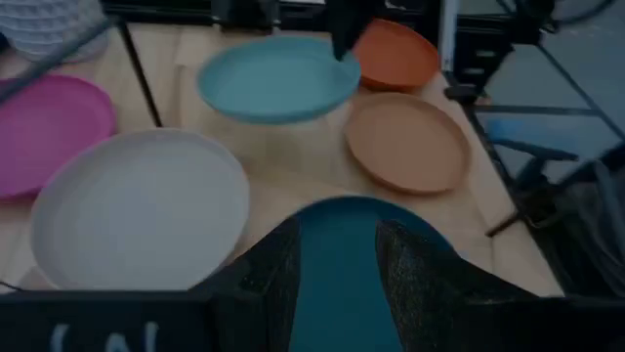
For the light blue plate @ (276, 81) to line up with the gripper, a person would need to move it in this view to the right.
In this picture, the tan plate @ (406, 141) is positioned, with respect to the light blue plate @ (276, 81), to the right.
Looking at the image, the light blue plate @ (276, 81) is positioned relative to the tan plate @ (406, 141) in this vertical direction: up.
